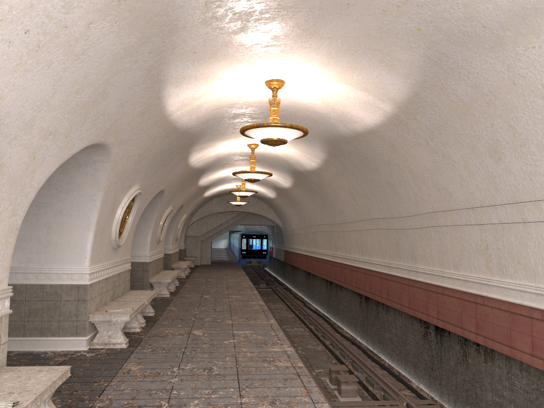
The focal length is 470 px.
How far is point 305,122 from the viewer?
8993mm

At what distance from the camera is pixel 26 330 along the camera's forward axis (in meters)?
6.97

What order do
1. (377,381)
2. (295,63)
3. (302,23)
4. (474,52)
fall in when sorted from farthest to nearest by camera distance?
1. (377,381)
2. (295,63)
3. (302,23)
4. (474,52)

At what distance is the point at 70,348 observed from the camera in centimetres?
702

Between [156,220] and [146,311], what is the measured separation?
3818mm

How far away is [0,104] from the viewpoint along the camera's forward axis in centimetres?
335

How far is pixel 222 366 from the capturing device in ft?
20.6

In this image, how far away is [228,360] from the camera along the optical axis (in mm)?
6553

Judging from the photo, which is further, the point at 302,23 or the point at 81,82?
the point at 302,23

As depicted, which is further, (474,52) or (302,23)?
(302,23)

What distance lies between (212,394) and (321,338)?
26.8 ft

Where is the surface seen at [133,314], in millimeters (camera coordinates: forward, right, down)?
(7531, -2221, 1762)

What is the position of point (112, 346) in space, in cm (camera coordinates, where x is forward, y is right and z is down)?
(718, -243, 217)

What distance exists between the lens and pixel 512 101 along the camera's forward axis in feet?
15.4

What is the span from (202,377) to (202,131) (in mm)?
4866

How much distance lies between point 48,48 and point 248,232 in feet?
99.3

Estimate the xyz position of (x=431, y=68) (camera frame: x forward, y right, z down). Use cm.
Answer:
(517, 175, -149)

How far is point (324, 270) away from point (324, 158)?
21.5 ft

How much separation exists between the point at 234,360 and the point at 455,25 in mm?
4962

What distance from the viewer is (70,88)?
411cm

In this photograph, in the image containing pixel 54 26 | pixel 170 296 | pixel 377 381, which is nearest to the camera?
pixel 54 26

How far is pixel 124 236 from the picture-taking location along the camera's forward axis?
9103mm

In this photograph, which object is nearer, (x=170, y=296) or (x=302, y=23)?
(x=302, y=23)
